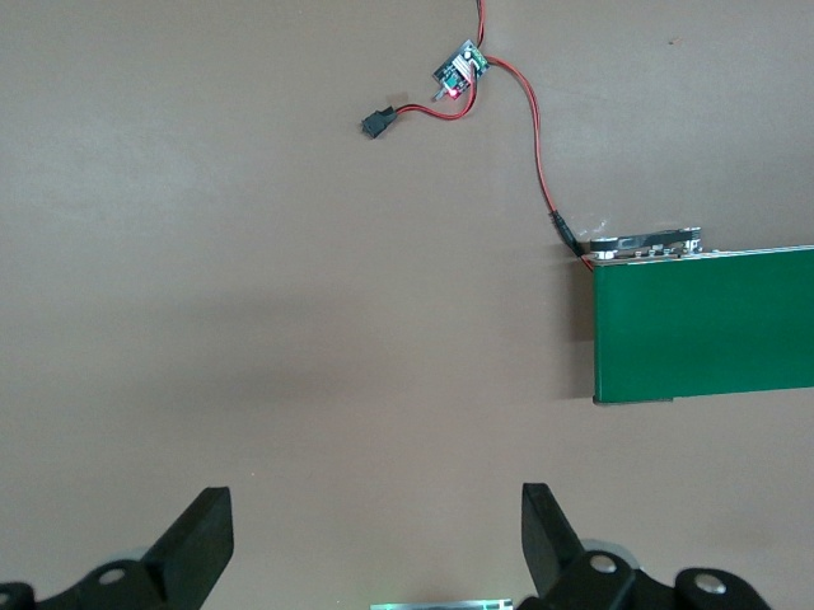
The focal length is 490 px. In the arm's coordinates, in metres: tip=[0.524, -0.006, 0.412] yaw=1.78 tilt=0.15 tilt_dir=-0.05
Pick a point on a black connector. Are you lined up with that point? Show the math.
Black connector: at (379, 120)
Where the gripper would land: (415, 280)
Error right in the picture ≈ -0.036 m
Error up in the picture ≈ 0.175 m
Picture right, in the arm's axes = (cos(yaw), sin(yaw)) = (cos(1.78), sin(1.78)) = (-0.208, 0.978)
Picture up, in the arm's axes = (-sin(yaw), cos(yaw)) = (-0.978, -0.208)
Move = error right × picture right + error up × picture up = -0.036 × (-0.208, 0.978) + 0.175 × (-0.978, -0.208) = (-0.164, -0.072) m
Target = tip + move = (0.524, -0.006) + (-0.164, -0.072) = (0.360, -0.078) m
Length of the move = √((-0.164)² + (-0.072)²) = 0.179 m
Lined up (within 0.02 m)? 0.179 ≥ 0.02, so no
